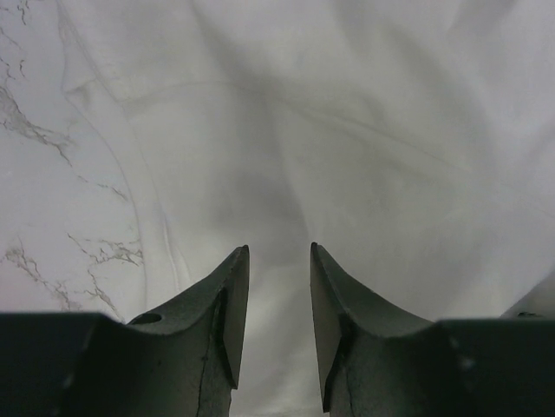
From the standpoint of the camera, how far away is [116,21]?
0.475ft

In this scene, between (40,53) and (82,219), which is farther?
(82,219)

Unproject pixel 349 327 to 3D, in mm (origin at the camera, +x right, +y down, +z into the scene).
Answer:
(13, 22, 65)

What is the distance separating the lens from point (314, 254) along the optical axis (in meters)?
0.132

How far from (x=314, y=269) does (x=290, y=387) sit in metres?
0.095

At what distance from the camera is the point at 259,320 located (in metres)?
0.180

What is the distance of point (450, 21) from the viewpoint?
0.447ft

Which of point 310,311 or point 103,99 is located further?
point 310,311

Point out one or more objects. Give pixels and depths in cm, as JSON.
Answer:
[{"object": "thin wrinkly cream-white t-shirt", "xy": [363, 130], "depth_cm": 15.1}]

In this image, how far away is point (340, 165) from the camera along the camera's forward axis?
6.17 inches

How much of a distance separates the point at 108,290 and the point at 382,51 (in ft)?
0.601

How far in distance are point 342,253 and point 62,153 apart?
5.77 inches

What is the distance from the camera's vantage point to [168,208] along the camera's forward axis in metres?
0.170

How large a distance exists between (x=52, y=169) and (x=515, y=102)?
21.7cm

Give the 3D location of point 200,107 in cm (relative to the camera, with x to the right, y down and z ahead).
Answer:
(-3.7, -4.6, 15.3)

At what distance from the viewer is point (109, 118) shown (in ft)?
0.518

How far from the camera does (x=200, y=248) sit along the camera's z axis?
17.5 cm

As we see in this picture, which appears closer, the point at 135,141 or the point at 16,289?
the point at 135,141
